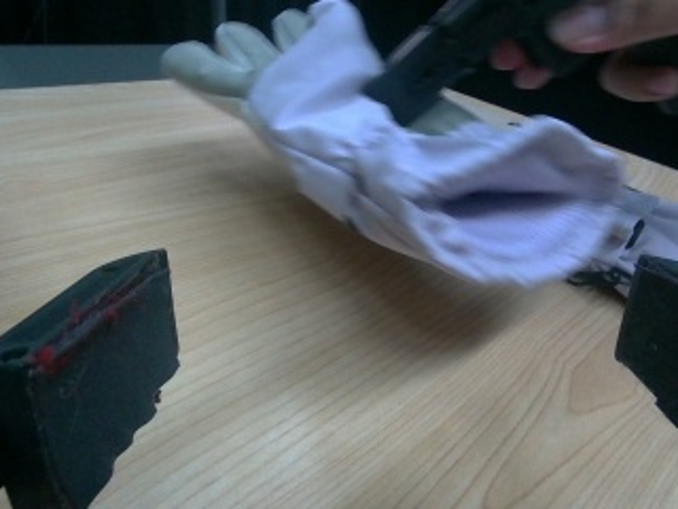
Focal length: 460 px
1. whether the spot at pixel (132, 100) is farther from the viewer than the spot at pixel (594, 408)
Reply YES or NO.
YES
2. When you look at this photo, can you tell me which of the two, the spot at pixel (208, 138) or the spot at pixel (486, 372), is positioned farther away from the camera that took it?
the spot at pixel (208, 138)
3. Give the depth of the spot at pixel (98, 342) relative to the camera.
7 cm
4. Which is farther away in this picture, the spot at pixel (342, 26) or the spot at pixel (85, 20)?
the spot at pixel (85, 20)
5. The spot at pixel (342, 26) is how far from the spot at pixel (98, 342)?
19 cm
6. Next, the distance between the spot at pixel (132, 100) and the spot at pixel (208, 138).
11 cm
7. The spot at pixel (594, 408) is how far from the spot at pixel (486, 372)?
4 cm
